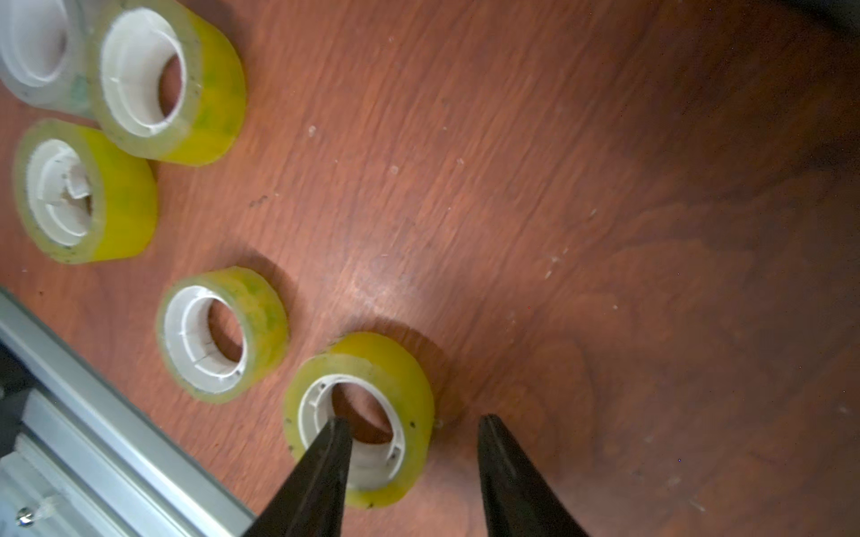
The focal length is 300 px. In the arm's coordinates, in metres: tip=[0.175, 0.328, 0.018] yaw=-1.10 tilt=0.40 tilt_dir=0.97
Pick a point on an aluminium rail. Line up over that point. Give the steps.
Aluminium rail: at (93, 396)
Going straight down, the gripper lands at: (422, 437)
Offset right in the image ≈ -0.162 m
Offset up in the image ≈ -0.013 m (measured parallel to the ground, though from here the point appears above the landing spot)
Image right, in the arm's axes = (cos(yaw), sin(yaw)) = (cos(-1.10), sin(-1.10)) = (0.454, -0.891)
Image up, in the arm's axes = (-sin(yaw), cos(yaw)) = (0.891, 0.454)
Move = offset right × image right + offset up × image up = -0.162 × (0.454, -0.891) + (-0.013) × (0.891, 0.454) = (-0.085, 0.138) m
New position = tip + move = (0.175, 0.328) + (-0.085, 0.138) = (0.090, 0.466) m
Length of the move = √((-0.085)² + 0.138²) = 0.162 m
Already lined up (within 0.02 m)? 0.162 ≥ 0.02, so no
